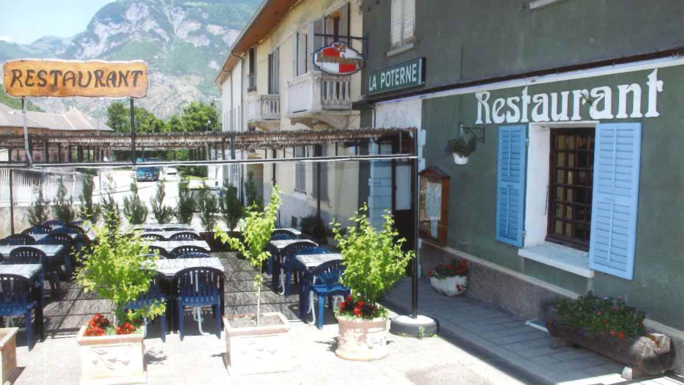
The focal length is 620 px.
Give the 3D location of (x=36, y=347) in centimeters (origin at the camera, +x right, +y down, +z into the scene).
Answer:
(-392, 199, 798)

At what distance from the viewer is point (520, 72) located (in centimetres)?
909

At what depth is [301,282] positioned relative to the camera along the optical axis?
30.6 ft

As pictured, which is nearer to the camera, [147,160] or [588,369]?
[588,369]

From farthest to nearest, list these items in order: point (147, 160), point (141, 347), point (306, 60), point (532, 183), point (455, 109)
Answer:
point (147, 160), point (306, 60), point (455, 109), point (532, 183), point (141, 347)

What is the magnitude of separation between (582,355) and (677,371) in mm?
1073

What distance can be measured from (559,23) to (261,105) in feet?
50.5

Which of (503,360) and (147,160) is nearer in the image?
(503,360)

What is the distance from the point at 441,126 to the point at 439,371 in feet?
17.1

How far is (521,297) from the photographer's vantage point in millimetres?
9164

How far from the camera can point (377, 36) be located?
45.7 ft

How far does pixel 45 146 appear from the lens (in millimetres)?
11570

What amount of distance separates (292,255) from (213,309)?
2008mm

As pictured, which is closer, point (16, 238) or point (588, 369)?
point (588, 369)

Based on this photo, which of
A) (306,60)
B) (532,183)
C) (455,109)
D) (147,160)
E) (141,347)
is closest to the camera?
(141,347)

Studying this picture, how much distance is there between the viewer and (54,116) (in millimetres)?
39281

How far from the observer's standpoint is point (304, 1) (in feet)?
62.5

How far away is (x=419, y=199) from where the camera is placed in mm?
11789

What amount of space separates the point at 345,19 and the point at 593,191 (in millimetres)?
9794

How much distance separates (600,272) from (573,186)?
1.48 metres

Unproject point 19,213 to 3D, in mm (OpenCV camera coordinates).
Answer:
(-9462, 622, 18234)

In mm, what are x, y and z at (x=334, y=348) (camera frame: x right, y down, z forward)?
(-91, 2016, 8008)

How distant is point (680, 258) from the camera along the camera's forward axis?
6.66m
